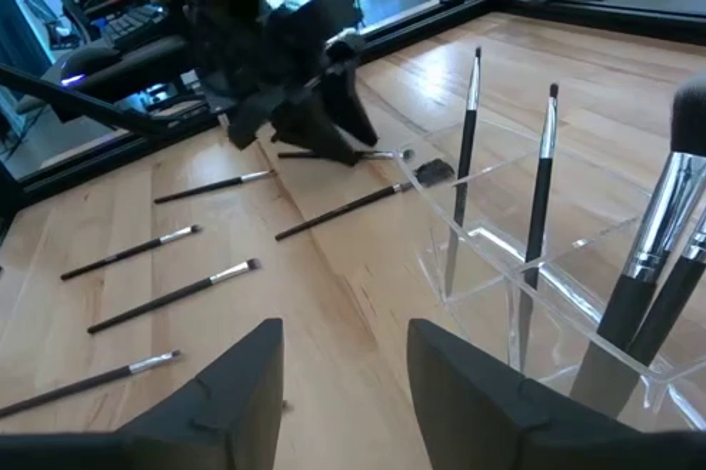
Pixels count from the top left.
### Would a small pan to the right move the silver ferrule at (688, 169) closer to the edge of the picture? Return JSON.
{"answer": "no"}

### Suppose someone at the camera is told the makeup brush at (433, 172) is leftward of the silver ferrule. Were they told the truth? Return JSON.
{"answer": "yes"}

